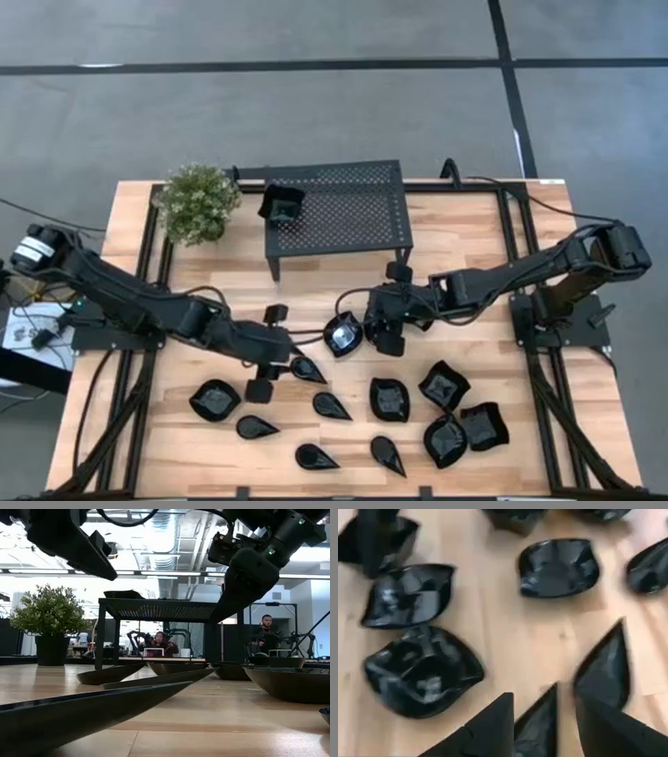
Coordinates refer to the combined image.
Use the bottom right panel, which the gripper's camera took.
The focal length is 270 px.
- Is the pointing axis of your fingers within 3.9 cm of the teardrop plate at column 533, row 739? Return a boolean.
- false
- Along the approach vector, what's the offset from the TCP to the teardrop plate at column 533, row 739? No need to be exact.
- 8 cm more.
